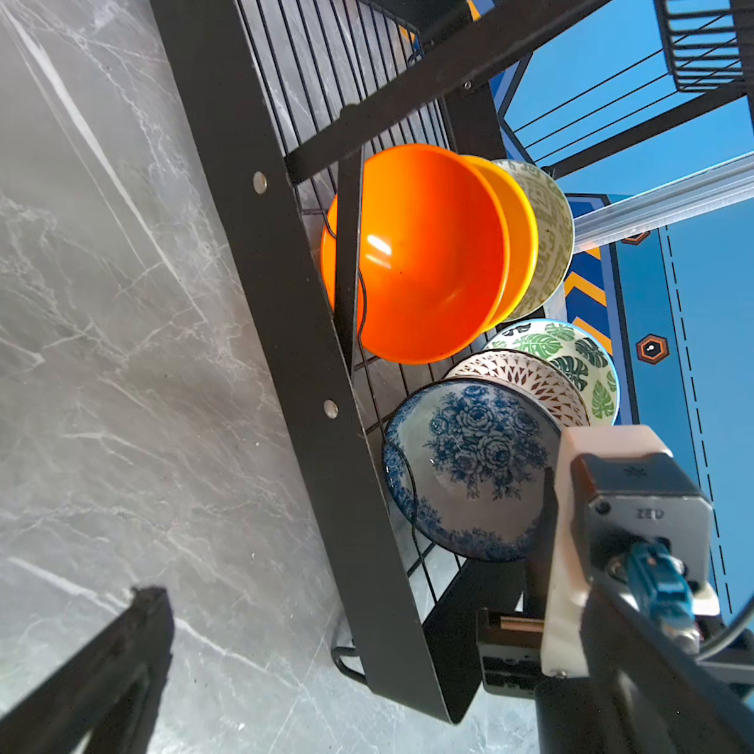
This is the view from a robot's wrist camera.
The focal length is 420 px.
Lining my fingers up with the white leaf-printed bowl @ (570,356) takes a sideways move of 17 cm right.
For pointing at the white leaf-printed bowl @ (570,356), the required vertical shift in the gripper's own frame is down.
